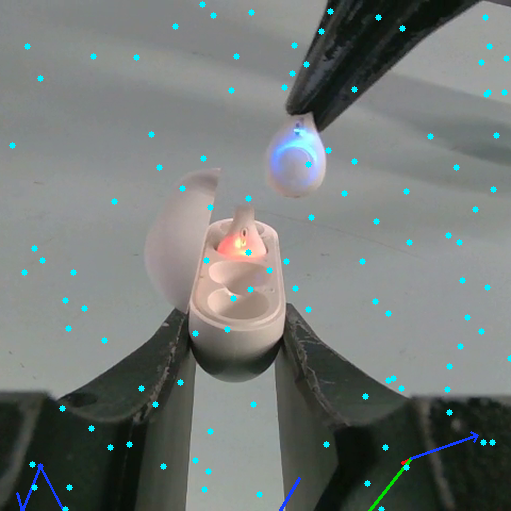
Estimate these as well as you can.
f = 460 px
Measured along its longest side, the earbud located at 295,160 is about 0.02 m.
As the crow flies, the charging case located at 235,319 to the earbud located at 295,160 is 0.04 m.
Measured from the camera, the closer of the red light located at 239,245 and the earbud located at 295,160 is the earbud.
